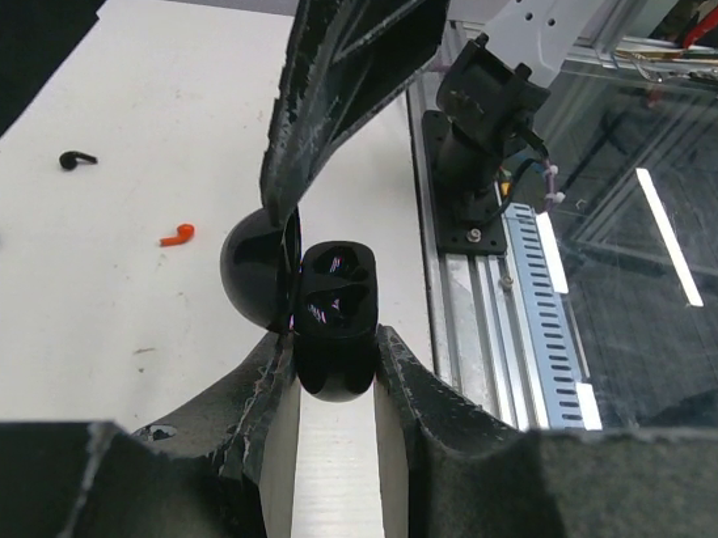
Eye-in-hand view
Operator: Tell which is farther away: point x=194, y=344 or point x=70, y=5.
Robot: point x=194, y=344
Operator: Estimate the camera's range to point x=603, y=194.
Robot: 23.2 inches
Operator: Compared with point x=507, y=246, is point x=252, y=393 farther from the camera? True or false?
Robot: false
